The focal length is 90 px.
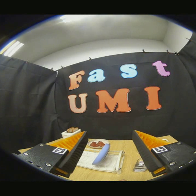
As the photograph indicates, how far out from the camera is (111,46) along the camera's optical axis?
112.3cm

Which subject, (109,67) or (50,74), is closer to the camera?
(109,67)

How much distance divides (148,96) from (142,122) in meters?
0.31

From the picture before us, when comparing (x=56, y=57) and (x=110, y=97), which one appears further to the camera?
(x=56, y=57)

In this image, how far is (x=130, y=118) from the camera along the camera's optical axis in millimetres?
764

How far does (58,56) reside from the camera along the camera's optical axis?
1558mm

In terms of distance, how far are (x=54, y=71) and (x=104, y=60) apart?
2.677 feet

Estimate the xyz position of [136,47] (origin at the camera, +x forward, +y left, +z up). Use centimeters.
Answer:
(96.5, -51.0, 101.1)

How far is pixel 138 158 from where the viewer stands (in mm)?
326

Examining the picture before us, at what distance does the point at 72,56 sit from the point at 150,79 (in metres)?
1.40

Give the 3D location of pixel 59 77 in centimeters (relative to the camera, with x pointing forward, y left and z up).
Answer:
(123.2, 58.0, 41.3)

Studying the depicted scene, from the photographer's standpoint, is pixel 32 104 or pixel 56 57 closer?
pixel 32 104

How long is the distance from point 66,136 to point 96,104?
49.6 cm

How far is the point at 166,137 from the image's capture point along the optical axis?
533 mm

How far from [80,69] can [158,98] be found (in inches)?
39.77

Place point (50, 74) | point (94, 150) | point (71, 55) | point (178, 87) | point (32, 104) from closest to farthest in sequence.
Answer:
1. point (94, 150)
2. point (178, 87)
3. point (32, 104)
4. point (50, 74)
5. point (71, 55)

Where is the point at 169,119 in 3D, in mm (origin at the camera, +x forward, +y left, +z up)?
(615, -661, -253)

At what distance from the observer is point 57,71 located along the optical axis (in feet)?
4.26

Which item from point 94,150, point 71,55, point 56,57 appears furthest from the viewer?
point 56,57

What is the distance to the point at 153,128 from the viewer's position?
2.168ft

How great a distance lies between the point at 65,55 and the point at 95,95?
136.5 centimetres

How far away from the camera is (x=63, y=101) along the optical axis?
1.11 meters

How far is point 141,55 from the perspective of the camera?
0.83 meters
